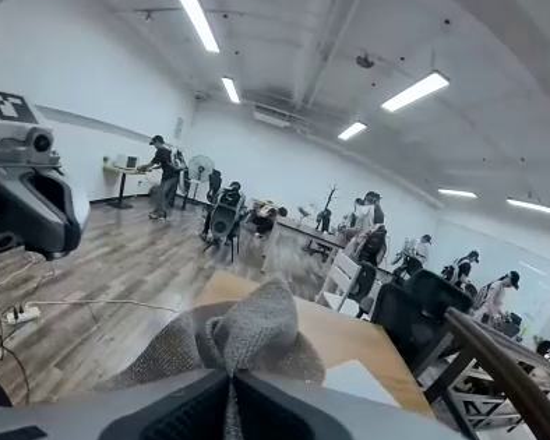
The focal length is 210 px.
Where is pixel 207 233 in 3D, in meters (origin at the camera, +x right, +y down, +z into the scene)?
(-1.123, 0.212, 3.417)

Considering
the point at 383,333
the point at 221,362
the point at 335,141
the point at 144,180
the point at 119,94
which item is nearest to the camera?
the point at 221,362

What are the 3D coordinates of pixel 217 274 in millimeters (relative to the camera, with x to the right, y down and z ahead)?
(-227, 212, 793)

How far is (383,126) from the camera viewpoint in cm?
486.7

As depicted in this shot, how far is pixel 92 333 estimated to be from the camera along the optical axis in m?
0.923

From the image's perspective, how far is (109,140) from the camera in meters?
3.075

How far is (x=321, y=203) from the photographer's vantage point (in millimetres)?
5692

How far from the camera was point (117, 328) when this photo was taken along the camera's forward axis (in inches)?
41.67

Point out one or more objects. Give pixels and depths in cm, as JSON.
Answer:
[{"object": "cloth", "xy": [244, 323], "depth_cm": 11.1}]

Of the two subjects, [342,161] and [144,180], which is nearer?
[144,180]

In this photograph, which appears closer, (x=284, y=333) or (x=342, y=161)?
(x=284, y=333)

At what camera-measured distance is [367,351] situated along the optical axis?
66.1cm

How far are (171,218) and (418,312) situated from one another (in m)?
4.028

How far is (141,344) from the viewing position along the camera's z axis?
1.043 meters

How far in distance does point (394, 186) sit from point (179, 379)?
6464 mm

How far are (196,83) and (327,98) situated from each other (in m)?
3.146

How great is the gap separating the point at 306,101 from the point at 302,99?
0.112 meters

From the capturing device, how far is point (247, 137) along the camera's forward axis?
5727 mm
